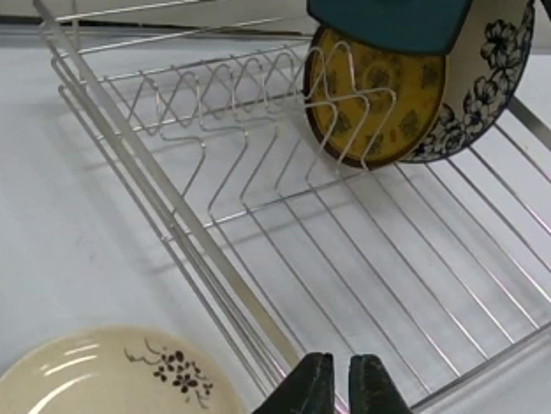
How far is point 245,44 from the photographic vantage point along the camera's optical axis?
708 millimetres

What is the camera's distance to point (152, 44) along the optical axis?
67.3 centimetres

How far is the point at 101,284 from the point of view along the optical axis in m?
0.485

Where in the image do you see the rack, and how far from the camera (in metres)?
[502, 263], 0.584 metres

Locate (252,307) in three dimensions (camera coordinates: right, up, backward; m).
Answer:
(-0.013, -0.058, -0.396)

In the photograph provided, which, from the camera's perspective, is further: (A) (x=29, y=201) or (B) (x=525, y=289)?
(B) (x=525, y=289)

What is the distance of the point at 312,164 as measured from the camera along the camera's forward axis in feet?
2.017

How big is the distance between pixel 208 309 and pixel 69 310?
0.090 meters

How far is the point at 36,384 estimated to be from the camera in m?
0.415

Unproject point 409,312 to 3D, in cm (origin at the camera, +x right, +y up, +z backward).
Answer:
(10.4, -8.2, -52.4)

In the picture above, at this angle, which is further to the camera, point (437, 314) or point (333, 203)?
point (333, 203)

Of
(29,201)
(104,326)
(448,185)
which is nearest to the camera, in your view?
(104,326)

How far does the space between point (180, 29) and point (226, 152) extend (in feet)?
0.546

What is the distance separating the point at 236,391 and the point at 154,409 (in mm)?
53

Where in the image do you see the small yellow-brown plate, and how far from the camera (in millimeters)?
(379, 96), 584 millimeters

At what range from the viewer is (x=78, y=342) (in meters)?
0.436

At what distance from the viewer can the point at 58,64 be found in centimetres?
62.1

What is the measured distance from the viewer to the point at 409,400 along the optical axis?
472mm

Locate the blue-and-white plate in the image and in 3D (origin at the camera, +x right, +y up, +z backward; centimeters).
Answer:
(493,69), at (16.9, 10.6, -53.1)

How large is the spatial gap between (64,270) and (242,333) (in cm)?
12.9
